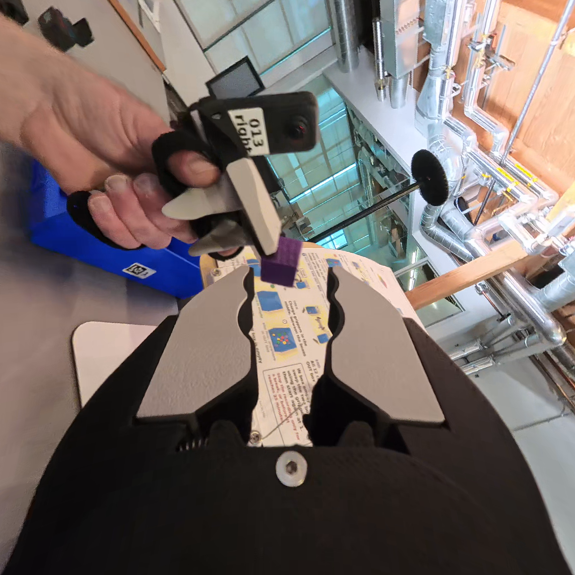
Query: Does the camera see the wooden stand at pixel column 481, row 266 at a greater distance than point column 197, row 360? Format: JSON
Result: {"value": true}
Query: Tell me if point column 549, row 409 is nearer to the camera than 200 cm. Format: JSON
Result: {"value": false}
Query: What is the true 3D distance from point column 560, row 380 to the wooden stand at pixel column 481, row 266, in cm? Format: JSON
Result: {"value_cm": 220}
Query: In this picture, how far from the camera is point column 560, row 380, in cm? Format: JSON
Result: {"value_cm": 322}
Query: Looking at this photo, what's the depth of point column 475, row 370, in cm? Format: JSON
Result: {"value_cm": 362}
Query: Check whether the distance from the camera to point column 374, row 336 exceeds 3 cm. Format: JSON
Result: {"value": true}
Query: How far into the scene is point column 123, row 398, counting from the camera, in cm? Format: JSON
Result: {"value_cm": 7}
